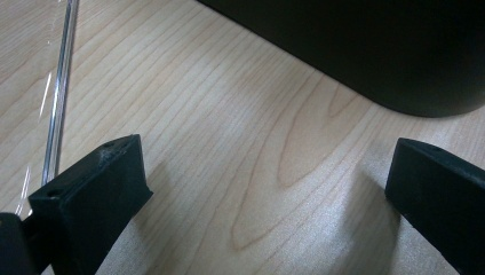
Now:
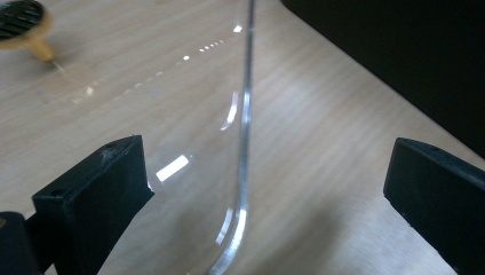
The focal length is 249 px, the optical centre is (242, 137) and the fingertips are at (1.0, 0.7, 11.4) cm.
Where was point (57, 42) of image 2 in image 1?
out of view
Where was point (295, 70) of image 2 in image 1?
[129, 23]
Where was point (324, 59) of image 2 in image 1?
[162, 6]
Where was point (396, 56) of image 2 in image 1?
out of view
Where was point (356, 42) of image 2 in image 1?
out of view
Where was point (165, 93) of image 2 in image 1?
out of view
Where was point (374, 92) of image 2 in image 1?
[219, 31]
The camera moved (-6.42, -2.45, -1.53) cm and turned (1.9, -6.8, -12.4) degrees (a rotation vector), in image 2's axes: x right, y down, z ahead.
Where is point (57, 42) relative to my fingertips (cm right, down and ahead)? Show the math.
Match in image 1: out of view, so can't triangulate
Estimated depth: about 16.9 cm
Right of the camera: about -12.7 cm
Down from the camera: about -6.5 cm
From the fingertips = (right, down, depth) - fingertips = (-12.7, -6.5, 16.9) - (1.0, 0.7, 11.4) = (-13.7, -7.2, 5.5) cm
Between the fingers? no
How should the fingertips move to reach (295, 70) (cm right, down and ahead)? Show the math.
Match in image 1: (129, 23)
Lens distortion: small
With the camera's turn undone = (129, 23) rotated by (-1.9, 6.8, 12.4) degrees = (188, 20)
Shift in x = 188 - 295 = -107 px
Pixels from centre = 188 - 242 = -54 px
Depth = (focal length * move right - pixels from centre * move ahead) / shift = (249 * (-6.42) - (-54) * (-1.53)) / (-107) = (-1598.58 - 82.62) / (-107) = -1681.2 / (-107) = 15.7 cm
Right of the camera = (x - centre x) * depth / focal length = (295 - 242) * 15.7 / 249 = 3.3 cm
Down from the camera = (y - centre y) * depth / focal length = (70 - 137) * 15.7 / 249 = -4.2 cm
From the fingertips = (right, down, depth) - fingertips = (3.3, -4.2, 15.7) - (1.0, 0.7, 11.4) = (2.3, -4.9, 4.3) cm
Between the fingers? no
